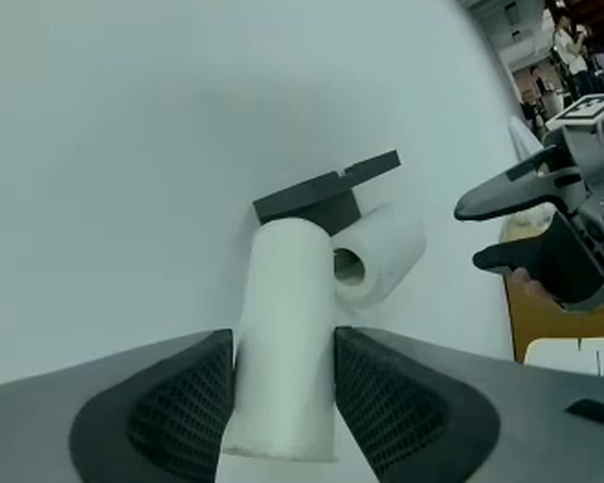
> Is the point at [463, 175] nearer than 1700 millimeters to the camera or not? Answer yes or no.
yes
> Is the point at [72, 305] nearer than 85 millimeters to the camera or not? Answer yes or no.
no
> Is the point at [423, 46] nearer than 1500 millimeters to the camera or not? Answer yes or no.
yes
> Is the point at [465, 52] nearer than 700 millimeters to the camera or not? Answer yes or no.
no
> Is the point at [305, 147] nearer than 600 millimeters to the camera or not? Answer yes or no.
yes
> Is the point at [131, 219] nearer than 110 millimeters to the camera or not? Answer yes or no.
no
